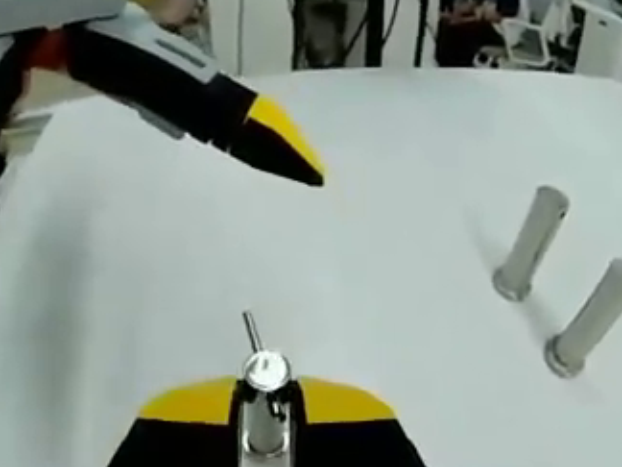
Please estimate how far the spot at pixel <262, 321> lies from the spot at pixel <141, 173>.
[A] 8.4 centimeters
[B] 16.6 centimeters
B
How far does the spot at pixel <246, 183> lie from the point of view of this shot?
[A] 84.8 centimeters
[B] 28.6 centimeters
[C] 49.2 centimeters
[D] 146.0 centimeters
B
Is the spot at pixel <327, 10> nearer to the camera than the spot at pixel <358, 181>, or the other way round?
[A] the spot at pixel <358, 181>
[B] the spot at pixel <327, 10>
A
Please report the distance between the lens and the spot at pixel <29, 454>.
[A] 6.1 centimeters
[B] 26.3 centimeters
[C] 12.6 centimeters
C
Determine whether the spot at pixel <344, 214> or the spot at pixel <262, 321> is closer to the camera.
[A] the spot at pixel <344, 214>
[B] the spot at pixel <262, 321>
B
At what distance from the camera does the spot at pixel <141, 173> appear?
[A] 62.1 centimeters
[B] 285.1 centimeters
[C] 29.0 centimeters
[D] 133.1 centimeters
C
